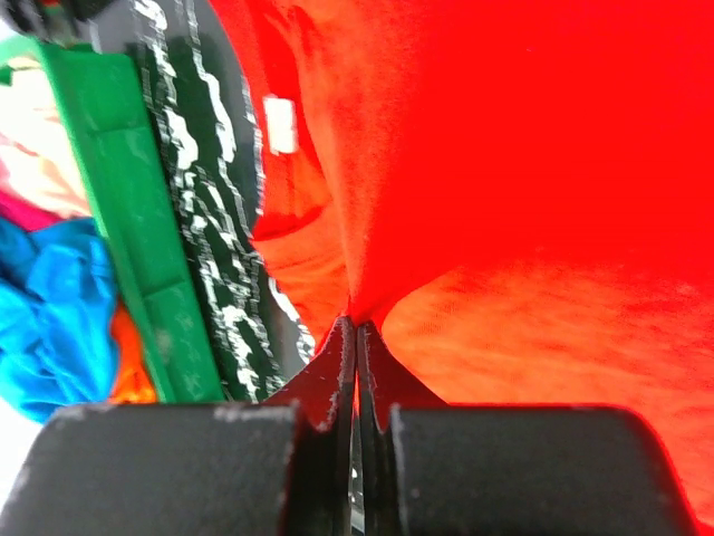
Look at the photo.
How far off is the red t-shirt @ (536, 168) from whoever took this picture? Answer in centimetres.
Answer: 16.1
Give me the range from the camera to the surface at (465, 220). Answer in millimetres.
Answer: 180
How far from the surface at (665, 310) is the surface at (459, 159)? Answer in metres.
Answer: 0.093
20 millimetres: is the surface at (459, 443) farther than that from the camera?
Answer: yes
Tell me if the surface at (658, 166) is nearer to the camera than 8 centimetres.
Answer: no
